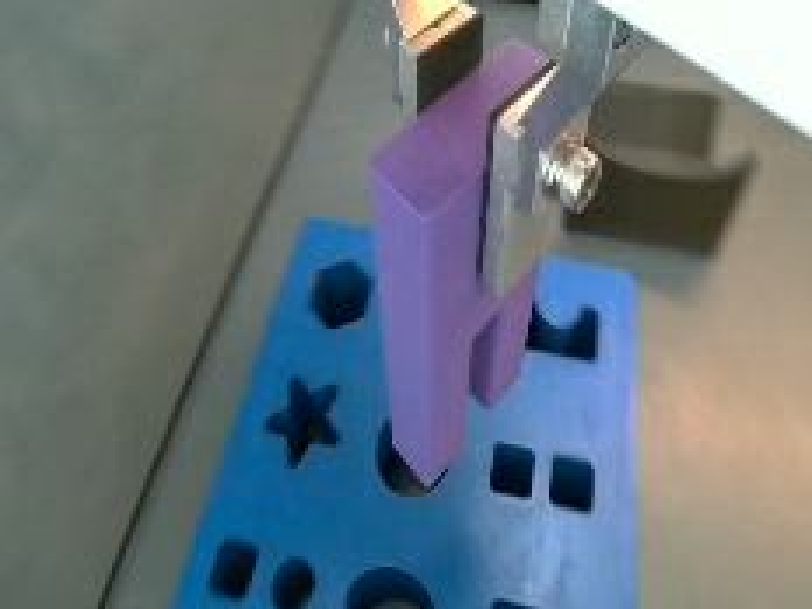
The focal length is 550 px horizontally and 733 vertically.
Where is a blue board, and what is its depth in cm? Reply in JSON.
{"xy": [519, 568], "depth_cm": 28.0}
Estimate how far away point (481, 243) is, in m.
0.143
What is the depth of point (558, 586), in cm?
27.6
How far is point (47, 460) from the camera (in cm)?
30.9
